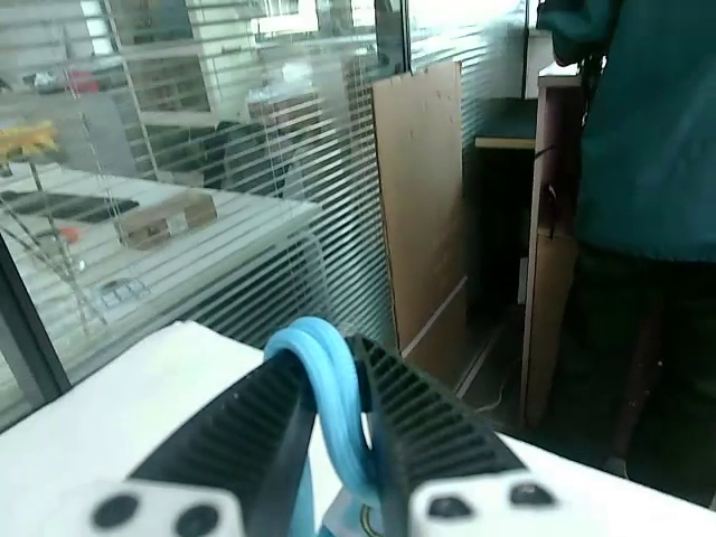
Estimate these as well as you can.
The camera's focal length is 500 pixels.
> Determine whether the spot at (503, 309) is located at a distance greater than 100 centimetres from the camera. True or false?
true
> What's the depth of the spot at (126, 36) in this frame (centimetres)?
69.0
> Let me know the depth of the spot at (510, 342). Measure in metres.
1.966
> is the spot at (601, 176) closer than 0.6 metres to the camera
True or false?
false
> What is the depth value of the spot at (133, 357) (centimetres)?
70.7
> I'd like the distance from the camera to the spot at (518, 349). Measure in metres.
1.927
